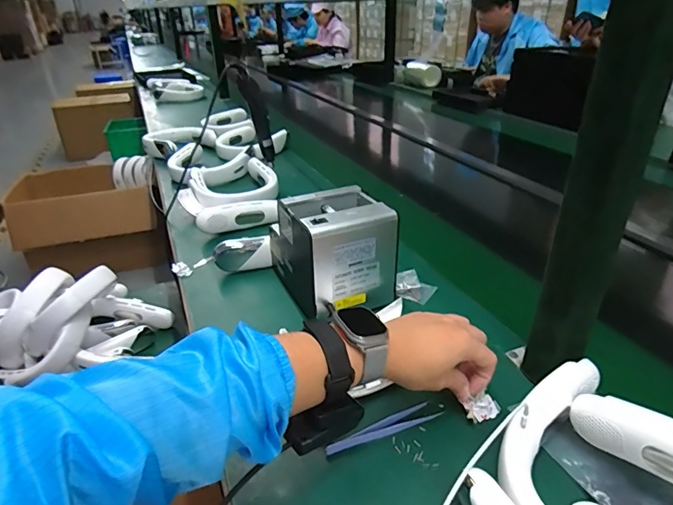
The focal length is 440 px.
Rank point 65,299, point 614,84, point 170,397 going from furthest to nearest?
point 65,299
point 614,84
point 170,397

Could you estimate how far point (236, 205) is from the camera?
85.9 centimetres

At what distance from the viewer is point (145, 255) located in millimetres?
2208

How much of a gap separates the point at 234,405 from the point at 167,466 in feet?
0.168

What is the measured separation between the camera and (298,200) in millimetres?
636

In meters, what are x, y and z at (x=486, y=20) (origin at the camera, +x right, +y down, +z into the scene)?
(0.809, -1.249, 2.390)

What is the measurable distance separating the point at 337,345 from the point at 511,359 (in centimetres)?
28.6

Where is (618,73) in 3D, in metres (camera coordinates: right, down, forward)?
(0.223, -0.141, 0.349)

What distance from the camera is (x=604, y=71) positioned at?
0.355m

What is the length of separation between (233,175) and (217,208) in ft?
1.105

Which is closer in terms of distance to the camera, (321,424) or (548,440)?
(321,424)

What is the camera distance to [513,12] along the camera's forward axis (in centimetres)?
229.5

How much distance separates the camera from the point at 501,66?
2.495 metres

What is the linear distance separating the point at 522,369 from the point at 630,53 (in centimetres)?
35.0

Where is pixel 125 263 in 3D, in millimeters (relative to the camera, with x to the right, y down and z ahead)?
(-1040, 54, 2186)

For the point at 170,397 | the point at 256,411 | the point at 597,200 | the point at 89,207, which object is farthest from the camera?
the point at 89,207

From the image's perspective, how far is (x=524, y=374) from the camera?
529 mm

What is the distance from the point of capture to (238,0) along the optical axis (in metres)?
1.640

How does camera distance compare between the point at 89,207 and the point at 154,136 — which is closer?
the point at 154,136

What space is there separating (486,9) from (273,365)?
2565mm

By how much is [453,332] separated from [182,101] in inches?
82.39

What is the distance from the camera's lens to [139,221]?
211.2 cm

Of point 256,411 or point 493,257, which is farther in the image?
point 493,257
